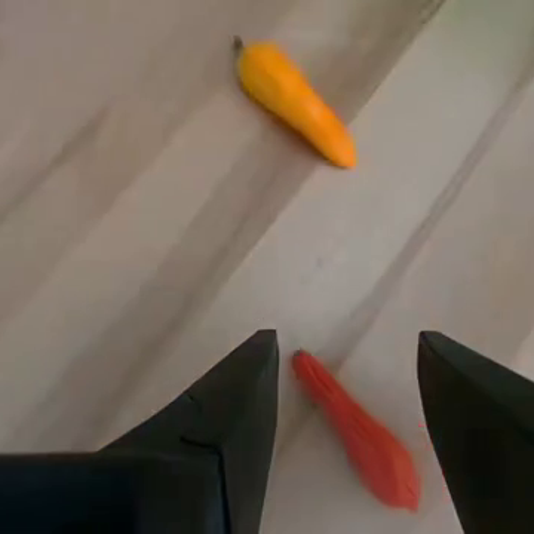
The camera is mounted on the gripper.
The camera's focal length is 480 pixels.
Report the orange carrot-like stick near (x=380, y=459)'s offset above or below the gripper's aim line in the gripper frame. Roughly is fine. Move the gripper 5 centimeters down.
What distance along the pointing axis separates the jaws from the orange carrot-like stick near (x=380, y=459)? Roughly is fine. That'd be 2 centimeters.
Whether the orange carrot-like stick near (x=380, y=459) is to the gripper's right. yes
